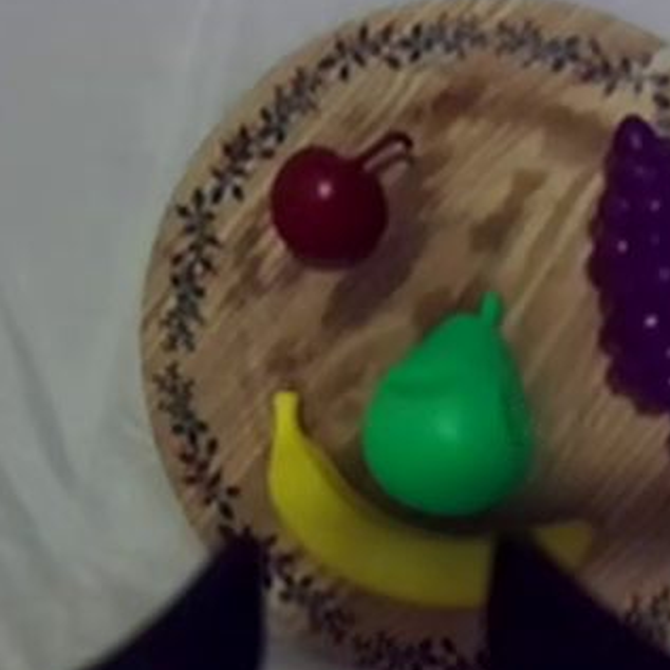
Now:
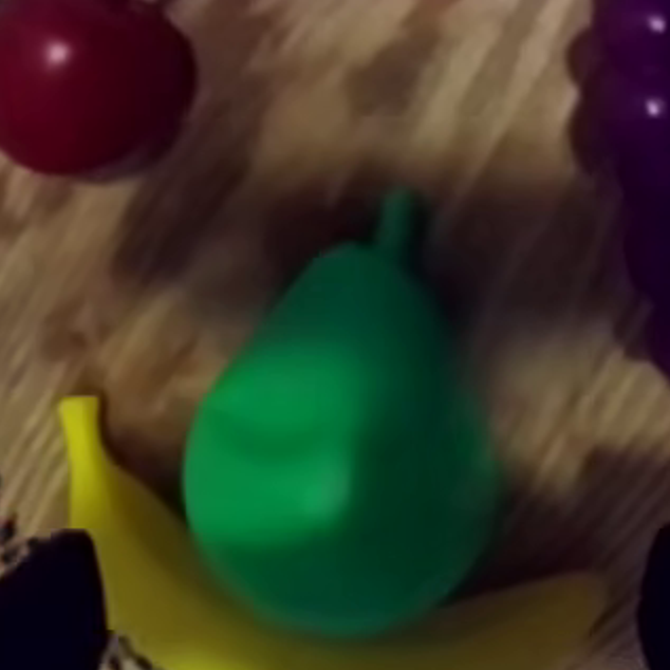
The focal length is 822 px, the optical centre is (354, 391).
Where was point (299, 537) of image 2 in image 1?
[429, 441]
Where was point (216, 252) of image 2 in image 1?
[386, 318]
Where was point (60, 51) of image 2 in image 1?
[326, 188]
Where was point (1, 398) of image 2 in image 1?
[231, 393]
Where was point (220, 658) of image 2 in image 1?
[359, 547]
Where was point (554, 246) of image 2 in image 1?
[574, 328]
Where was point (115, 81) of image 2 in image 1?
[354, 209]
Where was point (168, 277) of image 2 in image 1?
[353, 331]
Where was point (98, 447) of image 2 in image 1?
[295, 422]
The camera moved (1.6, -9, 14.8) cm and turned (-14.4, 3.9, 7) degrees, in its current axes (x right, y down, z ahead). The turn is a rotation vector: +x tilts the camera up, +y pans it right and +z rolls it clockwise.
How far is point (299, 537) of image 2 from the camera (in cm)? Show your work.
In image 1: (429, 441)
Lens distortion: small
With the camera's turn undone = (429, 441) rotated by (14.4, -3.9, -7) degrees = (366, 227)
Disparity in y = 227 − 537 = -310 px
Pixels from centre = 227 − 391 = -164 px
Depth = (focal length × move down − pixels from centre × move ahead) ÷ disparity = (822 × (-9) − (-164) × 14.8) ÷ (-310) = (-7398 − (-2427.2)) ÷ (-310) = -4970.8 ÷ (-310) = 16.0 cm
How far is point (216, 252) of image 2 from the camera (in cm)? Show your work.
In image 1: (386, 318)
Lens distortion: small
With the camera's turn undone = (386, 318) rotated by (14.4, -3.9, -7) degrees = (307, 101)
Disparity in y = 101 − 252 = -151 px
Pixels from centre = 101 − 391 = -290 px
Depth = (focal length × move down − pixels from centre × move ahead) ÷ disparity = (822 × (-9) − (-290) × 14.8) ÷ (-151) = (-7398 − (-4292)) ÷ (-151) = -3106 ÷ (-151) = 20.6 cm
